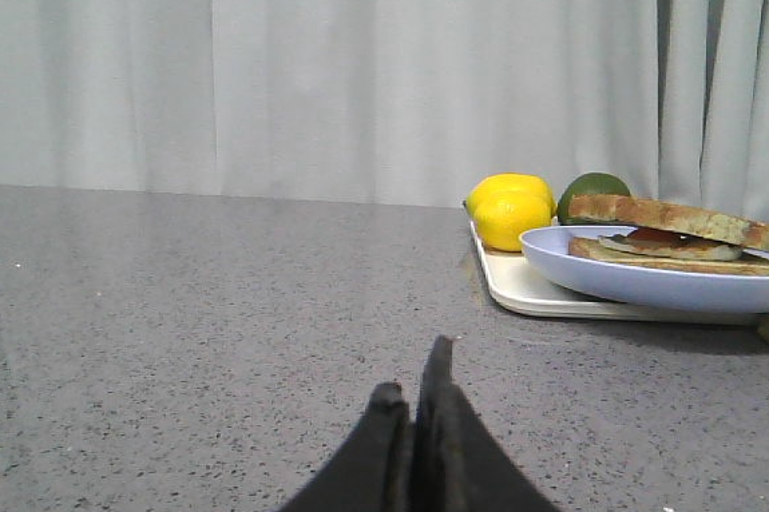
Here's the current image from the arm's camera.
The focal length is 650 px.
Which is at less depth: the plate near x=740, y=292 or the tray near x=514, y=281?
the plate
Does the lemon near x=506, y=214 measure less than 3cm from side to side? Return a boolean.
false
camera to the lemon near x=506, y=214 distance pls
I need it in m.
0.58m
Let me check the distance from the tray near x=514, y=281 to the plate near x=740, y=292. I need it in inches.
7in
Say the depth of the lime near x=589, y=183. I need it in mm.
639mm
